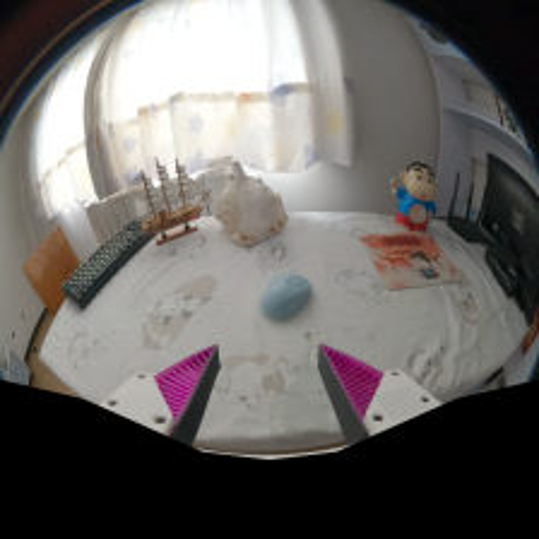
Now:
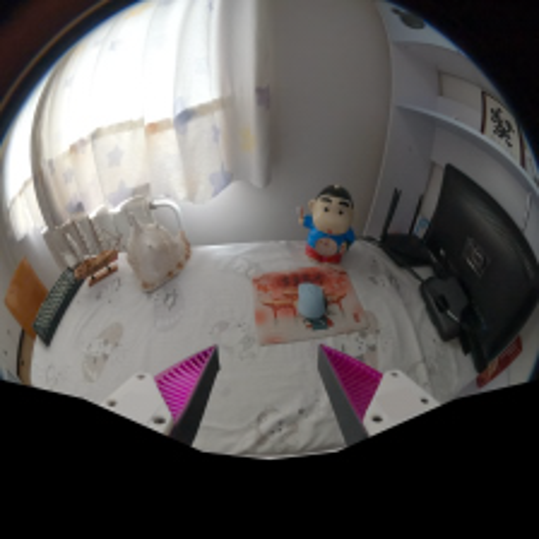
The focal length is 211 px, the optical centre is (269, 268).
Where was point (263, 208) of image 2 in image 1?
[343, 190]
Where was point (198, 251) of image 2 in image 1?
[294, 215]
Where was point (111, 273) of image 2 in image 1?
[190, 232]
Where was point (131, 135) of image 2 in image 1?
[212, 107]
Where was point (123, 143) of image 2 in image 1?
[205, 113]
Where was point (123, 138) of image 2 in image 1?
[205, 108]
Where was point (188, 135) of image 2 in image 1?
[287, 107]
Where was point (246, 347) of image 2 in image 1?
[378, 292]
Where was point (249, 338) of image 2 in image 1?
[377, 284]
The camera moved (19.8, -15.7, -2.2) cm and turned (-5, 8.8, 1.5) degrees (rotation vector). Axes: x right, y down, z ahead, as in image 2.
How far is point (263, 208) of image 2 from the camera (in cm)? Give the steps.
Same point in image 1: (343, 190)
Lens distortion: too large to triangulate
Depth ≈ 81.9 cm
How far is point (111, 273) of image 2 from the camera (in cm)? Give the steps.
Same point in image 1: (190, 232)
Lens distortion: too large to triangulate
Depth ≈ 53.7 cm
